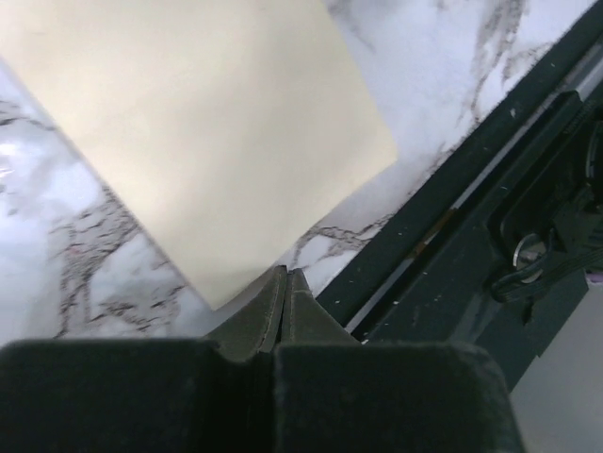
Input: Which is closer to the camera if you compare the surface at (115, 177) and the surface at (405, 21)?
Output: The surface at (115, 177)
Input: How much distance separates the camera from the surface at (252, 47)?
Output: 13.4 centimetres
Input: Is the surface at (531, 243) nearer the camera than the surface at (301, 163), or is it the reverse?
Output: The surface at (301, 163)
